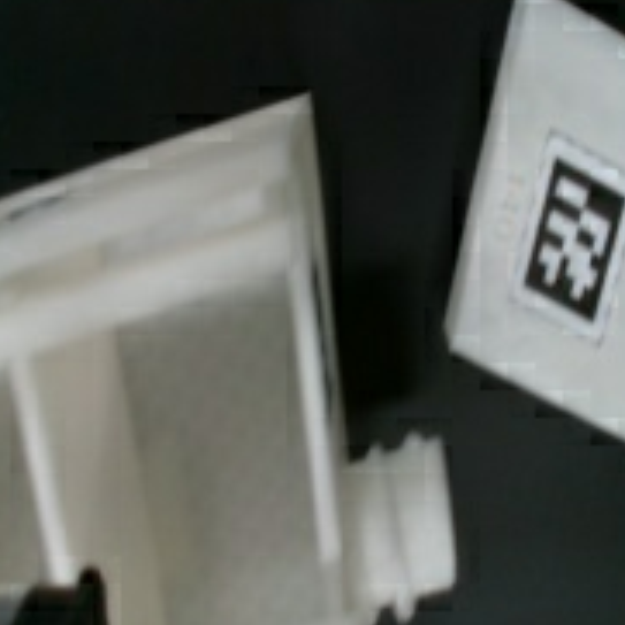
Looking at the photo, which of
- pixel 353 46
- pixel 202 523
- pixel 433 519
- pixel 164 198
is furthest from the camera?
pixel 202 523

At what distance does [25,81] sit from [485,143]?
0.122 meters

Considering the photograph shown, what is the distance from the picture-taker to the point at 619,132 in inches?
5.14

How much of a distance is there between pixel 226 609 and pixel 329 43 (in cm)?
10.1

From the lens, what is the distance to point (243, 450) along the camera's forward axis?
0.164m

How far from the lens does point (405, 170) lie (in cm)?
14.8

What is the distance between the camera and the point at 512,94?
131mm

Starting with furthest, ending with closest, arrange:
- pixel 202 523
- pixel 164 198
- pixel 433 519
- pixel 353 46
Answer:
pixel 202 523 → pixel 353 46 → pixel 433 519 → pixel 164 198

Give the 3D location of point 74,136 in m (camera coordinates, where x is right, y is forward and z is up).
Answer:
(-0.064, 0.154, 0.027)

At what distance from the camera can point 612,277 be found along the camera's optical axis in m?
0.136

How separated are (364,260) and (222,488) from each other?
0.190 feet

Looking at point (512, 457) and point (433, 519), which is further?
point (512, 457)

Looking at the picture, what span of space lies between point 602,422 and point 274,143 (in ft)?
0.335

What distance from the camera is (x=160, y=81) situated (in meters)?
0.150

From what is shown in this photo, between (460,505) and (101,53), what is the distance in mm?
124

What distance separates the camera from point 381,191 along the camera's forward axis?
15.0cm

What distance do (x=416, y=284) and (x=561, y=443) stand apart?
0.169 feet

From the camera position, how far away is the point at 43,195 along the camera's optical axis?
0.508 feet

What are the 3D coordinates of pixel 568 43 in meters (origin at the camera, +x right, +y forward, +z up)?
(0.061, 0.129, 0.036)

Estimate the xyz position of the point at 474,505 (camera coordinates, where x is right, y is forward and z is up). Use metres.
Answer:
(0.049, 0.162, -0.033)

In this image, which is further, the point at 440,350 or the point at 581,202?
the point at 440,350

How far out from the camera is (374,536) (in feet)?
0.403

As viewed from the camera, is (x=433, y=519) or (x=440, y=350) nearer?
(x=433, y=519)
